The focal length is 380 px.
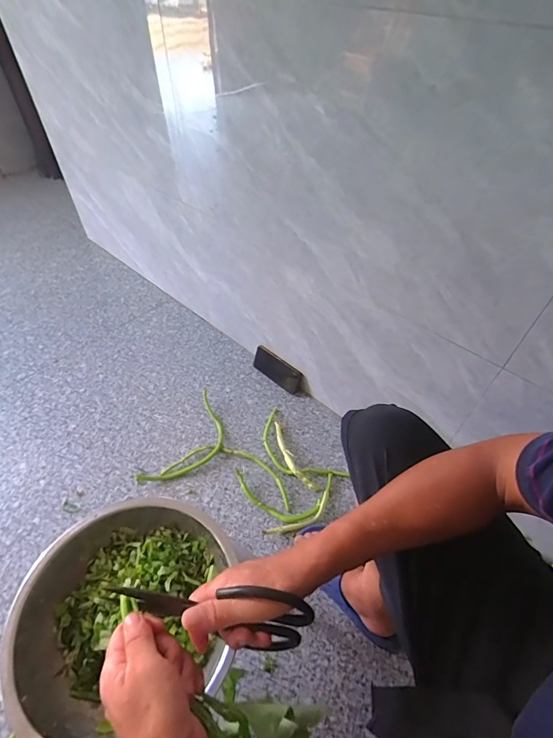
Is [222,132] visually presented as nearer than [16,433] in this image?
Yes

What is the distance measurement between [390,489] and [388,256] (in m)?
0.416

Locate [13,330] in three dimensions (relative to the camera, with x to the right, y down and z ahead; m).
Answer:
(-0.853, -0.125, 1.220)

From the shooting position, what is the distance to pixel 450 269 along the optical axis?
584 millimetres

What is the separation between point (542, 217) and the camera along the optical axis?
18.25 inches

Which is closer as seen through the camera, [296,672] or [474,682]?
[474,682]

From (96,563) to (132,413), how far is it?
526 millimetres

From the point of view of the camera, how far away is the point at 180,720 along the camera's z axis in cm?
28.7

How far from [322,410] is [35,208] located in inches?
65.78

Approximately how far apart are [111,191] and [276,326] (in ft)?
2.396

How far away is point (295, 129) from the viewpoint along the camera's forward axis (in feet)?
2.048

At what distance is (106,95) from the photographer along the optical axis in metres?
0.924

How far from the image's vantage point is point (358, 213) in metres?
0.635

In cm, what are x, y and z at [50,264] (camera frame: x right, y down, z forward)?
(-87.6, -40.6, 145.9)

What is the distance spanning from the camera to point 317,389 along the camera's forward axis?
1038mm

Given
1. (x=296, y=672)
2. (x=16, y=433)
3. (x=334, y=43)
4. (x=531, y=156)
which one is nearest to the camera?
(x=531, y=156)

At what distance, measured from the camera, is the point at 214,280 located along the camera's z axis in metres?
1.074

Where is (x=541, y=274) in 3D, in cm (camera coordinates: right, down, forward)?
(35.3, -12.6, 50.0)

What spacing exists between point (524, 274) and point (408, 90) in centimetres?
28.6

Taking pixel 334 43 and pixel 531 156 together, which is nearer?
pixel 531 156

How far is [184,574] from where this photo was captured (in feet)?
1.720

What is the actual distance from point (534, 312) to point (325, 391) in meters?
0.551

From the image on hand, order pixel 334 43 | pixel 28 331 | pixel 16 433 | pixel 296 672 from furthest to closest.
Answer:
1. pixel 28 331
2. pixel 16 433
3. pixel 296 672
4. pixel 334 43
